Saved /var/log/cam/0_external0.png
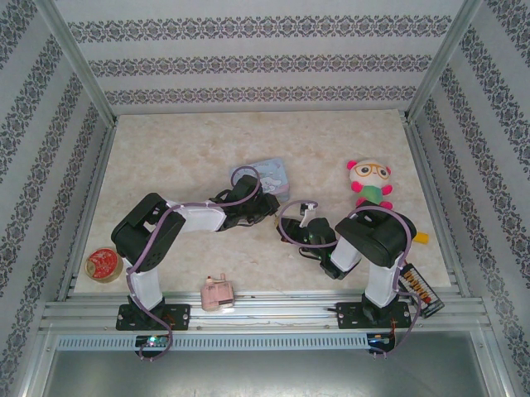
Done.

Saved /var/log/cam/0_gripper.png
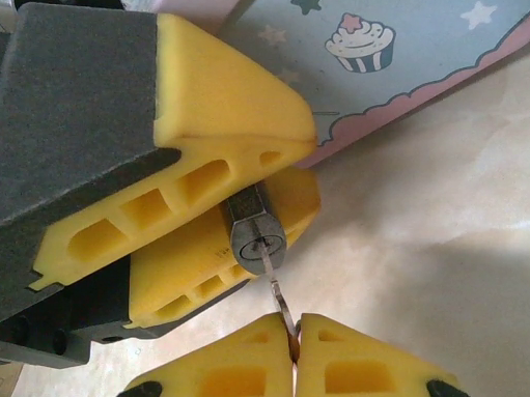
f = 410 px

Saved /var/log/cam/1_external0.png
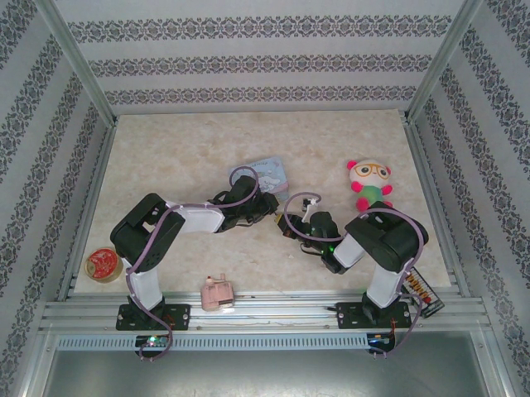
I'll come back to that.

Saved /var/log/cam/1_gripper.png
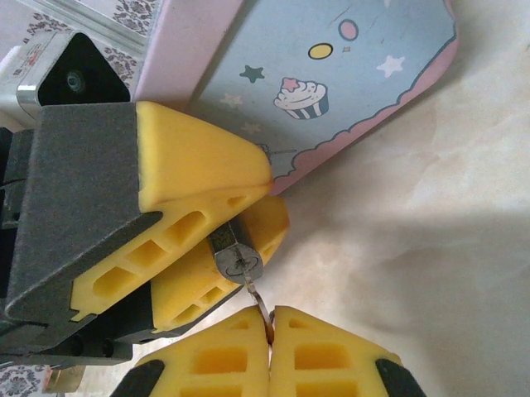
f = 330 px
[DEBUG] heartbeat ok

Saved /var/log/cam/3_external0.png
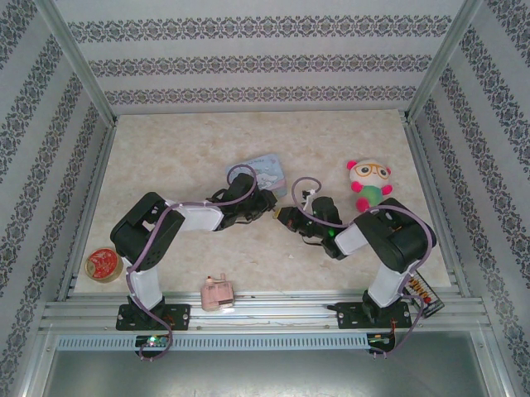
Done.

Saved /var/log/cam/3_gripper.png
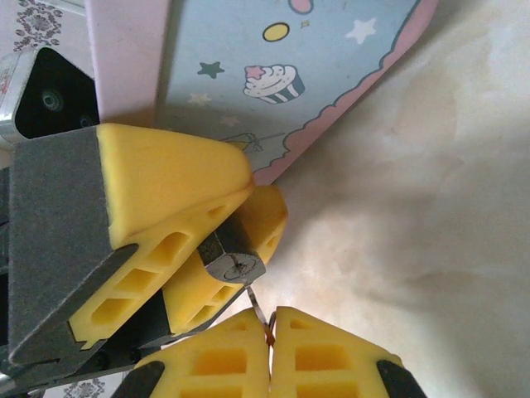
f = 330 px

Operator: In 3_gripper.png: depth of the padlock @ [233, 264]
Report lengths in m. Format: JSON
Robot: {"estimate_m": 0.097}
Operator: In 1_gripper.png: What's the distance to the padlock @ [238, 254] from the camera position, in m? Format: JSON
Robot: {"estimate_m": 0.096}
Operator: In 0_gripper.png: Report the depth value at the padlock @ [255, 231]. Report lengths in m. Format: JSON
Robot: {"estimate_m": 0.096}
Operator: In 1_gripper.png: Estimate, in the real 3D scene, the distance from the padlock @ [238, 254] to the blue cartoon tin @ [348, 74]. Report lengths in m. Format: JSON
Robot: {"estimate_m": 0.061}
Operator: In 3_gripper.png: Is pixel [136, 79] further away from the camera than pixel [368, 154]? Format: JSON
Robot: {"estimate": false}
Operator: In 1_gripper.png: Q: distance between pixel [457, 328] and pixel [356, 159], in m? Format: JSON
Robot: {"estimate_m": 0.071}
